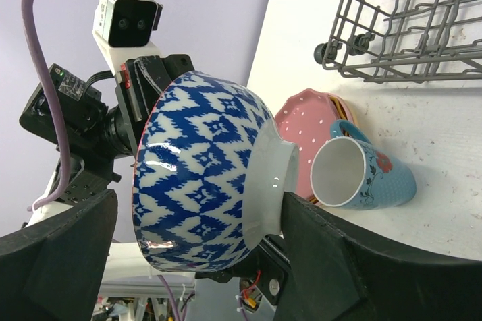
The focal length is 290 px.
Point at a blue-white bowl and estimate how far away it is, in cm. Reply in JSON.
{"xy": [217, 166], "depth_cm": 12.2}
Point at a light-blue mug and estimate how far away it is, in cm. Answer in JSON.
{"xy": [347, 162], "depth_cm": 36.6}
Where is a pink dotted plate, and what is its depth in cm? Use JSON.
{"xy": [308, 113], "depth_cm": 48.4}
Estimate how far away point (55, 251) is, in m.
0.085
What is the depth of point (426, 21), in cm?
37.2
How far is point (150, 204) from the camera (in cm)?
12.4
